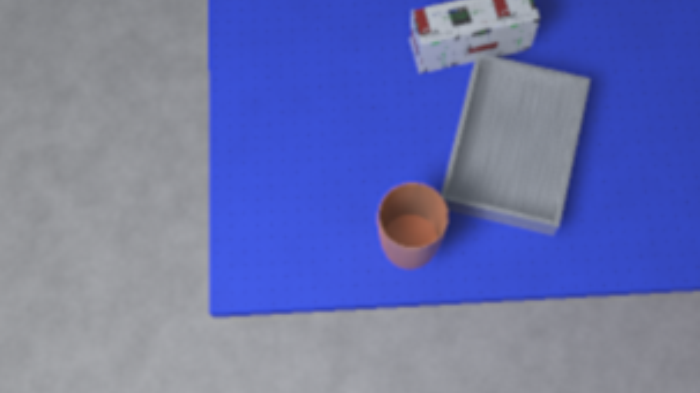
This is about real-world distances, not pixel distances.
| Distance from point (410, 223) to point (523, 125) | 0.20 m |
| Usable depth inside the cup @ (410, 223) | 0.10 m |
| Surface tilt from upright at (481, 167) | 90° |
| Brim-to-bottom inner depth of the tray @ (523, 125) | 0.03 m |
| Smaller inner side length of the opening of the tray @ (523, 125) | 0.14 m |
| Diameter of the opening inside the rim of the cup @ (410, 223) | 0.08 m |
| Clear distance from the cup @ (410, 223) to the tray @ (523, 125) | 0.02 m |
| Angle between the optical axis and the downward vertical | 20° |
